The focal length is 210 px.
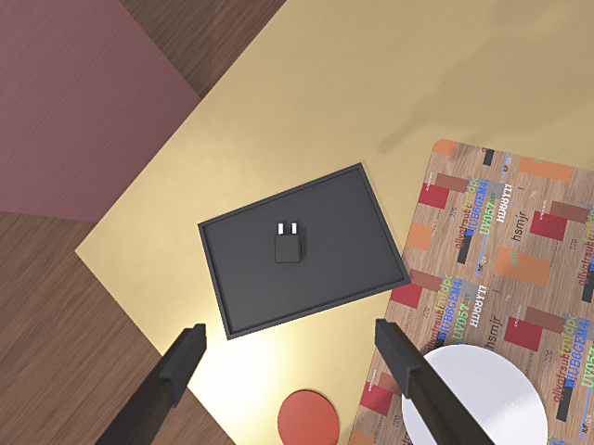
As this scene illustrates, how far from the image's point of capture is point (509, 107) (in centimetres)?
33.6

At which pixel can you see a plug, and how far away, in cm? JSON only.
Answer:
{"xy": [288, 246], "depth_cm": 33.4}

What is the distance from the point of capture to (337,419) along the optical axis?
31.0cm

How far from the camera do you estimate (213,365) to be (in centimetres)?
35.0

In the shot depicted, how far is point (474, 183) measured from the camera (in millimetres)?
326

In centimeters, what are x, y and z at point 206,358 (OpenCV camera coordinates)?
(-15.0, 22.5, 35.4)

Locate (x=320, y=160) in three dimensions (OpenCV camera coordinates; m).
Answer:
(0.041, -0.107, 0.370)

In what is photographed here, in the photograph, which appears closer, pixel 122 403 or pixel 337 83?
pixel 337 83

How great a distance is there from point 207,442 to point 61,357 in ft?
2.916

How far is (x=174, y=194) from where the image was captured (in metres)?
0.403

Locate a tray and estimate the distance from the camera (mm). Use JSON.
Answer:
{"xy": [330, 253], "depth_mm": 341}

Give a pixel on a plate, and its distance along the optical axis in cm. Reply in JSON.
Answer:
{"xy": [484, 397], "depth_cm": 28.5}

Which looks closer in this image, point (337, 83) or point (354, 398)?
point (354, 398)

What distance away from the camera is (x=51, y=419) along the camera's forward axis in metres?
1.077

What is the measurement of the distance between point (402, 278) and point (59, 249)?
1.740 metres

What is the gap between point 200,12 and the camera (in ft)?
4.208

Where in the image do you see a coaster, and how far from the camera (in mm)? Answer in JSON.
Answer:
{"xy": [307, 420], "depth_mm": 316}

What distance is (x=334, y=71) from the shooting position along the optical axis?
388 millimetres

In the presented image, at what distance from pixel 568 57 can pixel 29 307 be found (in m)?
2.213

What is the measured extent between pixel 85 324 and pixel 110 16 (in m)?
1.369

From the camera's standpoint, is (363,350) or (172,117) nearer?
(363,350)
